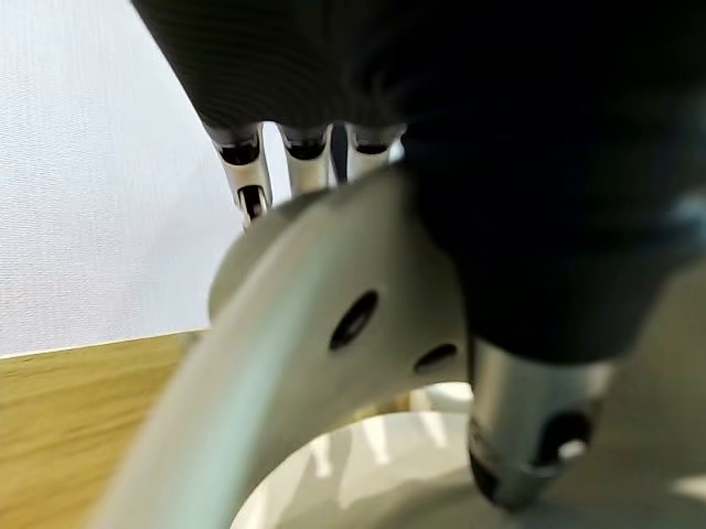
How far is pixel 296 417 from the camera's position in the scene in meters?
0.079

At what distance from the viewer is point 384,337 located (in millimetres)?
84

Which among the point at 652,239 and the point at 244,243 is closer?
the point at 652,239

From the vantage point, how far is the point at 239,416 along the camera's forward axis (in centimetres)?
6.2

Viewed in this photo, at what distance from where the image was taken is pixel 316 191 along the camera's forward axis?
0.070 m

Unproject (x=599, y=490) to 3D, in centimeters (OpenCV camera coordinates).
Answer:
(6.9, 6.0, 10.0)

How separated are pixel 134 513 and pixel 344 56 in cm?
8.0

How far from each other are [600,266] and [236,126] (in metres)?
0.090

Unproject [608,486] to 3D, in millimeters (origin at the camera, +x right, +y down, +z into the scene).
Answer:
(71, 58, 99)

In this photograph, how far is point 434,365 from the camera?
3.83 inches

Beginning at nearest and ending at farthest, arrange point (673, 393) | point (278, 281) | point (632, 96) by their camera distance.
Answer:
point (632, 96)
point (278, 281)
point (673, 393)

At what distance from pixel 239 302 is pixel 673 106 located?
74 millimetres

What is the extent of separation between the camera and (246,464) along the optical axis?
65 mm

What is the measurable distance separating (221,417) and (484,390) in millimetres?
55

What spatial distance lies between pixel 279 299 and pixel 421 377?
0.054 metres

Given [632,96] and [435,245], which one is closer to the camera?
[632,96]

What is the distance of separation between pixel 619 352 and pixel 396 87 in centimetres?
6.2

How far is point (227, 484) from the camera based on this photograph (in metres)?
0.061

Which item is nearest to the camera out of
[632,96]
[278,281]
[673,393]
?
[632,96]

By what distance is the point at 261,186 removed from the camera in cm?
14.9

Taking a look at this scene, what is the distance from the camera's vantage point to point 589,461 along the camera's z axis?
0.100 metres

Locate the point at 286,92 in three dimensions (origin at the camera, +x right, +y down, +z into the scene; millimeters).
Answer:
(-15, -39, 70)

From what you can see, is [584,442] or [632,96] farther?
[584,442]
